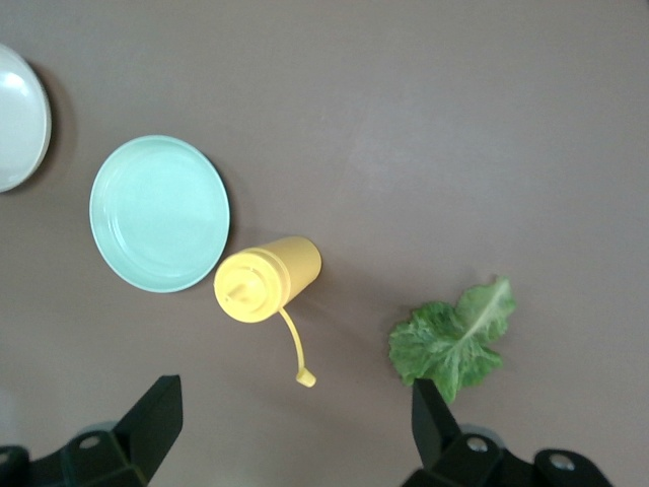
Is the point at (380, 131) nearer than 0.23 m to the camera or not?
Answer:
no
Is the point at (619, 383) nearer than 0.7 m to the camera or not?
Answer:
yes
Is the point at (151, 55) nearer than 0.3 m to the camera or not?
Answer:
no
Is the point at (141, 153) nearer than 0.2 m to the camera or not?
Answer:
no
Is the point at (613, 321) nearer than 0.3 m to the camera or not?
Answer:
no
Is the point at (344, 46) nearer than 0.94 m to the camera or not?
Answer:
yes
